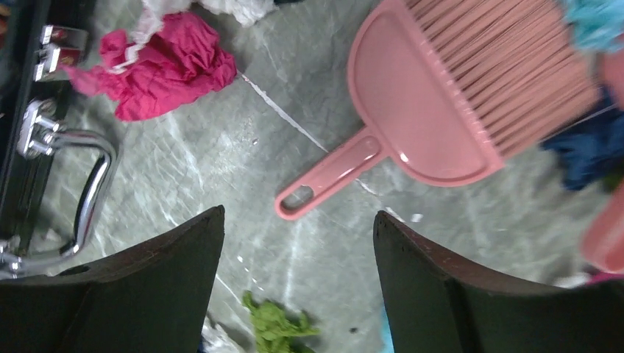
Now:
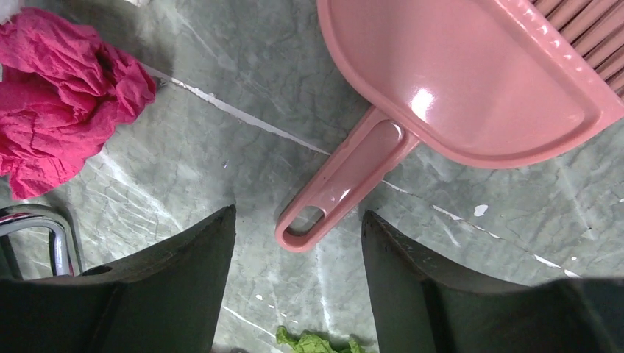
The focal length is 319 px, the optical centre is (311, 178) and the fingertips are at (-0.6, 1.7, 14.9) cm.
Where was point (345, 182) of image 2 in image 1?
[333, 174]
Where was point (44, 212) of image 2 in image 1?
[106, 142]
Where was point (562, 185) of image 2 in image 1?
[468, 210]
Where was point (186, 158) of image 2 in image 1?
[229, 130]
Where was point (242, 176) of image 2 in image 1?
[263, 154]
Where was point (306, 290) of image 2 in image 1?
[279, 259]
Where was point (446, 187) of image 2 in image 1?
[397, 195]
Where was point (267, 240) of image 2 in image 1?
[264, 209]
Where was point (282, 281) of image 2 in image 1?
[263, 247]
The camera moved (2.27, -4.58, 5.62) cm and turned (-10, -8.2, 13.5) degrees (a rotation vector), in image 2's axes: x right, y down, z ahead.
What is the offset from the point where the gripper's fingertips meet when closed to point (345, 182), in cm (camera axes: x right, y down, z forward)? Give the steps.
Match in image 1: (333, 174)
Lens distortion: small
Without the rotation = (333, 174) rotated by (10, 8.2, -13.5) degrees = (372, 107)
Disparity in y = 107 - 182 = -75 px
Pixels from centre = 107 - 178 = -71 px
Depth = (focal length * move down - pixels from centre * move ahead) / disparity = (319 * (-4.58) - (-71) * 5.62) / (-75) = (-1461.02 - (-399.02)) / (-75) = -1062 / (-75) = 14.2 cm
Right of the camera = (x - centre x) * depth / focal length = (345 - 311) * 14.2 / 319 = 1.5 cm
Down from the camera = (y - centre y) * depth / focal length = (182 - 178) * 14.2 / 319 = 0.2 cm
From the fingertips = (right, down, depth) - fingertips = (1.5, 0.2, 14.2) - (-0.6, 1.7, 14.9) = (2.1, -1.5, -0.7) cm
Would closing now pinch that exact spot? maybe
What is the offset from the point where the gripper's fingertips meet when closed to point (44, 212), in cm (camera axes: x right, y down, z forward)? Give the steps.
Match in image 1: (106, 142)
Lens distortion: small
Without the rotation = (106, 142) rotated by (10, 8.2, -13.5) degrees = (153, 131)
Disparity in x = 153 - 44 = 109 px
Pixels from centre = 153 - 311 = -158 px
Depth = (focal length * move right - pixels from centre * move ahead) / disparity = (319 * 2.27 - (-158) * 5.62) / 109 = (724.13 - (-887.96)) / 109 = 1612.09 / 109 = 14.8 cm
Right of the camera: about -12.6 cm
Down from the camera: about 1.6 cm
From the fingertips = (right, down, depth) - fingertips = (-12.6, 1.6, 14.8) - (-0.6, 1.7, 14.9) = (-12.0, -0.1, -0.1) cm
Would closing now pinch that exact spot? no
